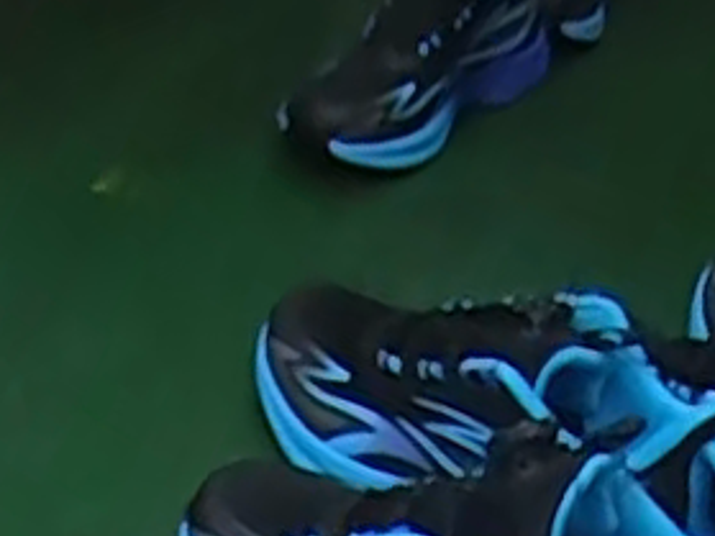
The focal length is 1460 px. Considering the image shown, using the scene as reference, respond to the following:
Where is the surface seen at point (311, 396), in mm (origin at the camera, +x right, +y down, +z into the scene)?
(-22, 60, 691)

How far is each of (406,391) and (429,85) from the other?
0.365m

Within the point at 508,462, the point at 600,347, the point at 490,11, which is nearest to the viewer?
the point at 508,462

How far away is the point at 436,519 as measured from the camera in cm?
54.0

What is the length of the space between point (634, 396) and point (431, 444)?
0.304 feet

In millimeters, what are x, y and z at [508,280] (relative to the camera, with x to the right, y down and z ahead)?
(109, 9, 1053)

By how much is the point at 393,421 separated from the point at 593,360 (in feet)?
0.315

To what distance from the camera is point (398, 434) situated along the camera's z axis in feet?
2.125

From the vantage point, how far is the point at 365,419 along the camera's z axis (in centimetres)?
66.2

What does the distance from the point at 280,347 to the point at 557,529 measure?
23.5 cm

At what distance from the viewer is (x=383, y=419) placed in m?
0.654

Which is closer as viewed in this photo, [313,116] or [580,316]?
[580,316]

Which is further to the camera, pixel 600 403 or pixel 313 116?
pixel 313 116

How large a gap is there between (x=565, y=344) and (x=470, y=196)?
1.321 ft

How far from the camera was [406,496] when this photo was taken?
563 millimetres

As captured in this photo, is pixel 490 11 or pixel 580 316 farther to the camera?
pixel 490 11

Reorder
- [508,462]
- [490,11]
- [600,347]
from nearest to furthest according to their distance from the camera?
[508,462] < [600,347] < [490,11]

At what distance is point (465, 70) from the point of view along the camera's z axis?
99.8cm

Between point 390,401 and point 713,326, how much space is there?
22.9cm

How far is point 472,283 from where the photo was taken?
1072 millimetres

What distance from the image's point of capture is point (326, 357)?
0.691 metres

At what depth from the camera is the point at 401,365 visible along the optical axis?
25.65 inches

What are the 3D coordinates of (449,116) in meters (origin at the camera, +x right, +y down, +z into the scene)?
(0.063, -0.104, 0.999)
